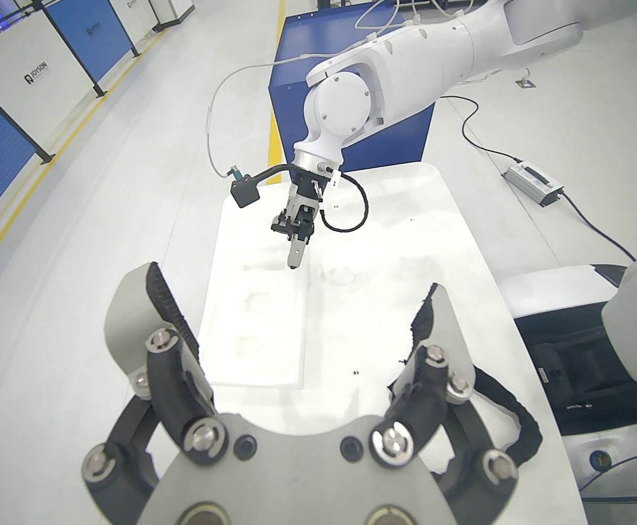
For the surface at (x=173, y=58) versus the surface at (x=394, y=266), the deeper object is the surface at (x=173, y=58).
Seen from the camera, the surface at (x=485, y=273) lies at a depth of fifty-one centimetres.
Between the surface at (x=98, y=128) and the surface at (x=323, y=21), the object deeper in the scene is the surface at (x=98, y=128).
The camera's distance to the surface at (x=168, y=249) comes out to one hundred forty-six centimetres.
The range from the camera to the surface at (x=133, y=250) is one hundred forty-nine centimetres.
